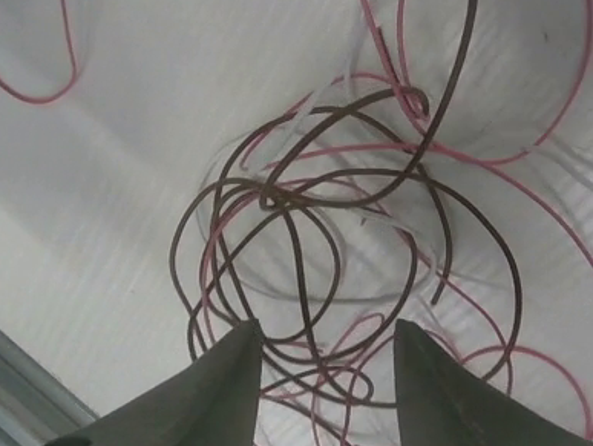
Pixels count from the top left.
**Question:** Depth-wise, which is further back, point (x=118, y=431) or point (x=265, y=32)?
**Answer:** Point (x=265, y=32)

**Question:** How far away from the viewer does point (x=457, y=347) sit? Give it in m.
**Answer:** Approx. 0.194 m

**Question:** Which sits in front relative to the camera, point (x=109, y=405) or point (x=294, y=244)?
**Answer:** Point (x=294, y=244)

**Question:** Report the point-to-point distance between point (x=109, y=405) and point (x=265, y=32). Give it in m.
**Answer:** Approx. 0.168 m

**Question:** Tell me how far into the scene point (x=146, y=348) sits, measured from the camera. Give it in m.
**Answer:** Approx. 0.238 m

